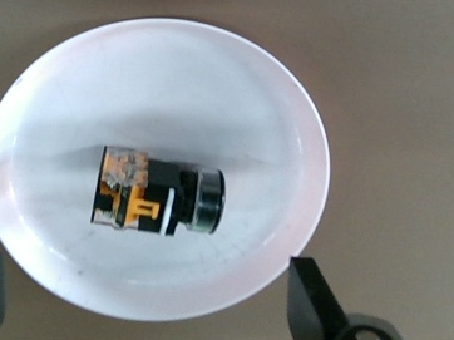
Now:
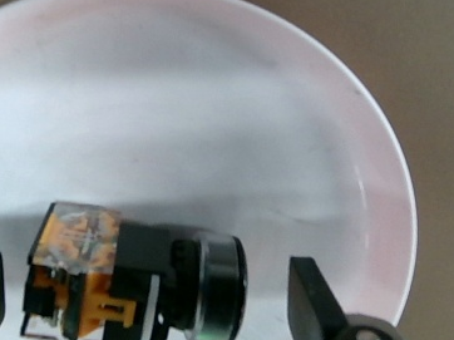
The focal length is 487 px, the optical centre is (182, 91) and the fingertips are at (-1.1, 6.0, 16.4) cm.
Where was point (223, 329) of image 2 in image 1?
[209, 223]
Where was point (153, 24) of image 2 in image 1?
[173, 41]
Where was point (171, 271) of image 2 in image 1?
[180, 187]
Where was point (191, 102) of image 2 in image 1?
[194, 87]
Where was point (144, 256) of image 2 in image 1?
[164, 178]
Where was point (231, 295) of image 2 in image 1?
[215, 204]
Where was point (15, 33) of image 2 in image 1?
[89, 43]
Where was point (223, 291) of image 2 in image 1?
[210, 202]
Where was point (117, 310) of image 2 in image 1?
[148, 208]
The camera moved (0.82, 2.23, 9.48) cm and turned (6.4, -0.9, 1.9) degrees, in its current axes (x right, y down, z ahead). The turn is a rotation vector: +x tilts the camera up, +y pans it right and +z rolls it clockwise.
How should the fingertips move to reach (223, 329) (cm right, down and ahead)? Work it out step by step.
Match in image 1: (209, 223)
Lens distortion: small
Corrected for the turn = (209, 223) rotated by (-6.4, 0.9, -1.9) degrees = (223, 282)
Parallax in y = 282 − 329 = -47 px
Pixels from centre = 282 − 91 = 191 px
Depth = (focal length × move down − pixels from centre × move ahead) ÷ parallax = (487 × 2.23 − 191 × 9.48) ÷ (-47) = (1086.01 − 1810.68) ÷ (-47) = -724.67 ÷ (-47) = 15.4 cm
Right of the camera = (x − centre x) × depth ÷ focal length = (223 − 182) × 15.4 ÷ 487 = 1.3 cm
Down from the camera = (y − centre y) × depth ÷ focal length = (329 − 91) × 15.4 ÷ 487 = 7.5 cm
From the fingertips = (right, down, depth) − fingertips = (1.3, 7.5, 15.4) − (-1.1, 6.0, 16.4) = (2.4, 1.5, -1.0) cm
If I closed now, would that point be between the fingertips? maybe
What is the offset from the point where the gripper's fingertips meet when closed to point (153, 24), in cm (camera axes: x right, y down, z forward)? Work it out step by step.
Match in image 1: (173, 41)
Lens distortion: small
Corrected for the turn = (173, 41) rotated by (-6.4, 0.9, -1.9) degrees = (180, 96)
Parallax in y = 96 − 24 = 72 px
Pixels from centre = 96 − 91 = 5 px
Depth = (focal length × move down − pixels from centre × move ahead) ÷ parallax = (487 × 2.23 − 5 × 9.48) ÷ 72 = (1086.01 − 47.4) ÷ 72 = 1038.61 ÷ 72 = 14.4 cm
Right of the camera = (x − centre x) × depth ÷ focal length = (153 − 182) × 14.4 ÷ 487 = -0.9 cm
Down from the camera = (y − centre y) × depth ÷ focal length = (24 − 91) × 14.4 ÷ 487 = -2.0 cm
From the fingertips = (right, down, depth) − fingertips = (-0.9, -2.0, 14.4) − (-1.1, 6.0, 16.4) = (0.2, -8.0, -2.0) cm
If I closed now, would that point be between the fingertips? no
